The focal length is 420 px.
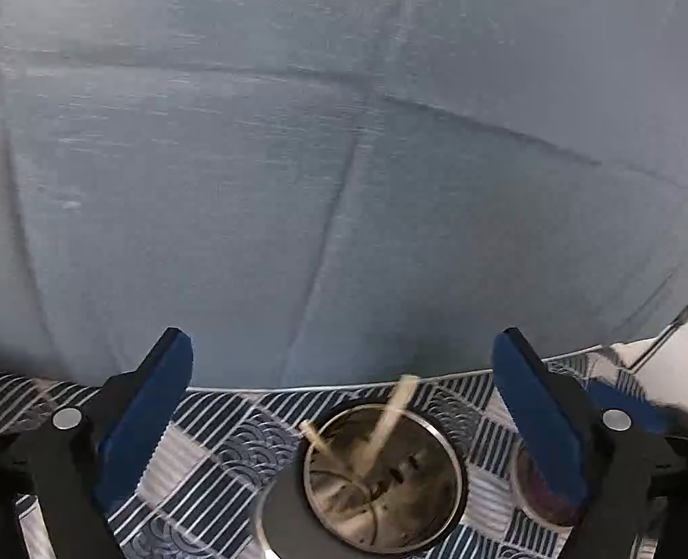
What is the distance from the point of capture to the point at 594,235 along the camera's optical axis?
34.2 cm

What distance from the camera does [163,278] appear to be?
257 mm

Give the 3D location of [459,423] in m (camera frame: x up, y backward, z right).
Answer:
(-0.169, -0.450, 0.131)

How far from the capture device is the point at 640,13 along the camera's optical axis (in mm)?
180

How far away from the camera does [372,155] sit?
0.222 m

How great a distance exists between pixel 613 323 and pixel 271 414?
0.503 m

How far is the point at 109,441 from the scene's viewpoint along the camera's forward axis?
7.2cm

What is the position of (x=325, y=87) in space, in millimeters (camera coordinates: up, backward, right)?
(92, -185, -9)

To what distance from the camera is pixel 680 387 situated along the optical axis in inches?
26.38

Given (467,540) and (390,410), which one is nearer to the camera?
(390,410)

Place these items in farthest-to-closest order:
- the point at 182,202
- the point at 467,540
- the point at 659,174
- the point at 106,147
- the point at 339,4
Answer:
the point at 467,540, the point at 659,174, the point at 182,202, the point at 106,147, the point at 339,4

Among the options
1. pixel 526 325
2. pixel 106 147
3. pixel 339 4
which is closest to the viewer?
pixel 339 4

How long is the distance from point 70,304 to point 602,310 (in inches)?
23.24

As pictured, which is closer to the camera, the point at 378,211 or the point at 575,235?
the point at 378,211

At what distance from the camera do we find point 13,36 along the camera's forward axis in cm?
12.2

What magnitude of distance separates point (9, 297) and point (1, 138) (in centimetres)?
13.9

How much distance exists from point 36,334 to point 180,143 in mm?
224

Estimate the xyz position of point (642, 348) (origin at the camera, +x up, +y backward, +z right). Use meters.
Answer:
(-0.170, -0.716, 0.630)

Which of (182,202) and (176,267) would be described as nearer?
(182,202)

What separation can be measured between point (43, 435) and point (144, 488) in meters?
0.296

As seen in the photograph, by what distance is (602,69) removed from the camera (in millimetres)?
207

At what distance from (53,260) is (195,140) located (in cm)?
13.5

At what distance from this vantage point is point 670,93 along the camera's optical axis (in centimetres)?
23.5
